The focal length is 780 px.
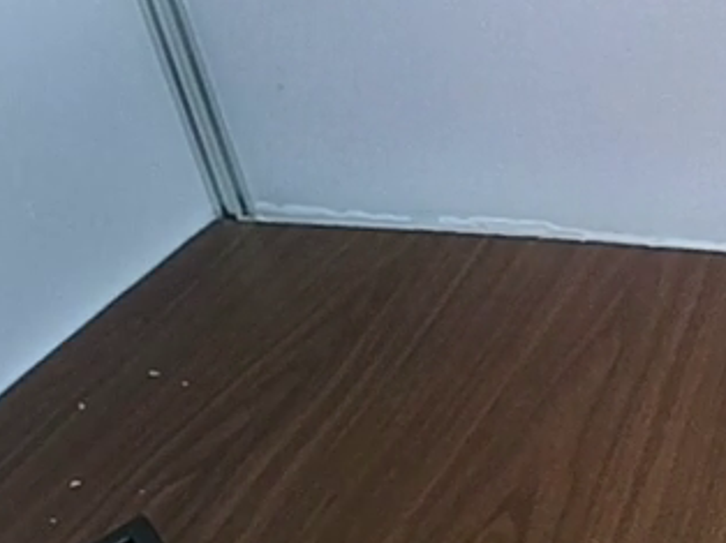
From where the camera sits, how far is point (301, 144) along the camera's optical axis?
73.0cm

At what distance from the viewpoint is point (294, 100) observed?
2.315 feet

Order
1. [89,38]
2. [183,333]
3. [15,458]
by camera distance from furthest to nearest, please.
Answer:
[89,38] > [183,333] > [15,458]

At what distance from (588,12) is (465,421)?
0.30 meters

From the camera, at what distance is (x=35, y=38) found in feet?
2.01

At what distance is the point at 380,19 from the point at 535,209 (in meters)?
0.20

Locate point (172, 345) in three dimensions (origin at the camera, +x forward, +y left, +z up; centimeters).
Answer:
(57.6, 14.4, -5.6)

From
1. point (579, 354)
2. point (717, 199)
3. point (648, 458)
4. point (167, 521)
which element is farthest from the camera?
point (717, 199)

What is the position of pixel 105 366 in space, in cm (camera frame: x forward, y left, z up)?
(57.3, 19.8, -7.2)

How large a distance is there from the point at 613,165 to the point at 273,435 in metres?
0.33

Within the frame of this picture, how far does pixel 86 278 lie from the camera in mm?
676

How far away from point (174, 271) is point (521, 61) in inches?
13.95

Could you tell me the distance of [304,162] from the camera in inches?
29.10

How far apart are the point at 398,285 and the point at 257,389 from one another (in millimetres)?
133

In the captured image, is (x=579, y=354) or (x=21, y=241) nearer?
(x=579, y=354)

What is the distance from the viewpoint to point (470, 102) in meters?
0.61

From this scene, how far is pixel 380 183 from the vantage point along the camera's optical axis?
2.313ft

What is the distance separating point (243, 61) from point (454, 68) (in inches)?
8.60

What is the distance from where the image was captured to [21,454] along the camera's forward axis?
49.7 centimetres

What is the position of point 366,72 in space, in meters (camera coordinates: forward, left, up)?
(0.648, -0.004, 0.169)

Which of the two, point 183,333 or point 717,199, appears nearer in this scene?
point 717,199

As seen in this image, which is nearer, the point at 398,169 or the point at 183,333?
the point at 183,333

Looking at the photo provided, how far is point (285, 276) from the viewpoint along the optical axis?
626 millimetres
